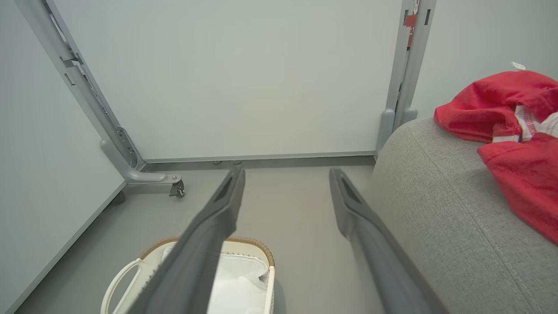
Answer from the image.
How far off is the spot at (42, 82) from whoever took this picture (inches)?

I'd say 20.8 inches.

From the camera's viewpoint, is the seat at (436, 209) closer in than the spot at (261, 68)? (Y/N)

Y

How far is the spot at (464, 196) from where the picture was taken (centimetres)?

It's about 25.8 centimetres away.

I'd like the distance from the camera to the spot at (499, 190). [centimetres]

It's roughly 23.8 centimetres from the lens.

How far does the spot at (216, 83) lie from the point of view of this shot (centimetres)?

I'd estimate 67.9 centimetres.

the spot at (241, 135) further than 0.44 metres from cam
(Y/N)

Y

